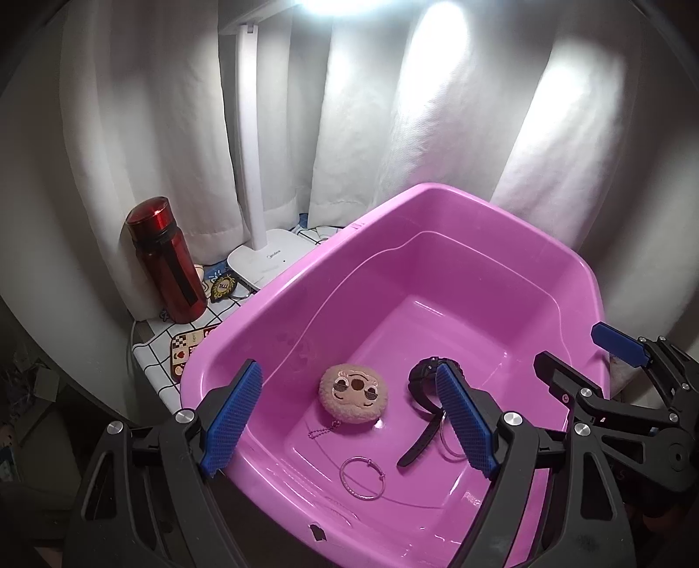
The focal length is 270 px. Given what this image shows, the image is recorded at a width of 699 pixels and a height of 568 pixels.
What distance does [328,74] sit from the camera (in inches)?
11.64

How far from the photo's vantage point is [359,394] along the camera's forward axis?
264mm

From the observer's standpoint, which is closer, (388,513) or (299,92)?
(388,513)

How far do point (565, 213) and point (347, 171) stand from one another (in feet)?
1.163

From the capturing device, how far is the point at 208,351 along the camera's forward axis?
0.129 m

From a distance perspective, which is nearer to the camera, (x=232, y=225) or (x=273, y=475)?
(x=273, y=475)

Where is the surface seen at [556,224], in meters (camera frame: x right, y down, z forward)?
(0.254, -0.084, 0.251)

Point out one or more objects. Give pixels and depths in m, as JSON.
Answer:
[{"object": "pink tub", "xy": [437, 196], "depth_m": 0.309}, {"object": "checked desk", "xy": [153, 349], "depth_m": 0.314}]

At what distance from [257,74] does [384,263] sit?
0.319 metres

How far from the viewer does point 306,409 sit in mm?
278

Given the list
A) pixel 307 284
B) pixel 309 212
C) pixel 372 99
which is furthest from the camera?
pixel 309 212

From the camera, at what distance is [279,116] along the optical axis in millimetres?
343

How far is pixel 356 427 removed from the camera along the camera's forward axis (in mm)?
279

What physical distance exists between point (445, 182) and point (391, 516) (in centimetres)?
40.9

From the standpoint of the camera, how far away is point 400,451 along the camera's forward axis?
26.1 centimetres

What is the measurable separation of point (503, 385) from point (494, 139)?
34.3cm

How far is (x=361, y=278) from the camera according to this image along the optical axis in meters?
0.258

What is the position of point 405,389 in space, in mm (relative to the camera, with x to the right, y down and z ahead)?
(68, 122, 316)
